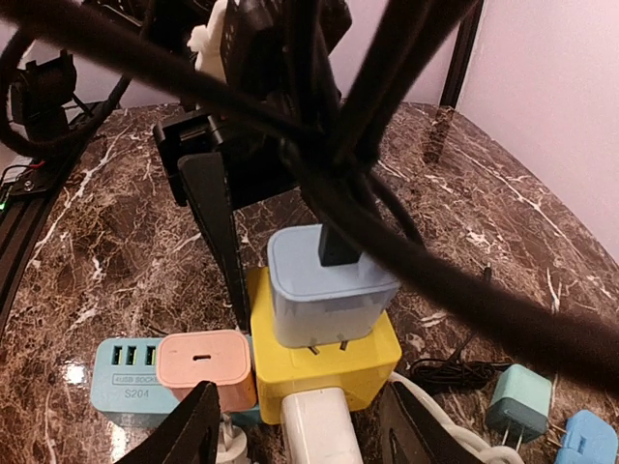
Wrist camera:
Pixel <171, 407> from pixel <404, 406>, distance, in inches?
roughly 5.1 inches
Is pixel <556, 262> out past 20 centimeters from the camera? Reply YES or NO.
YES
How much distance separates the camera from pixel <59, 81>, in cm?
roughly 30.0 centimeters
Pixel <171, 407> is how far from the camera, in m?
roughly 0.151 meters
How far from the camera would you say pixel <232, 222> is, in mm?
roughly 137 millimeters
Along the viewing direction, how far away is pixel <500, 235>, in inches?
roughly 13.1 inches
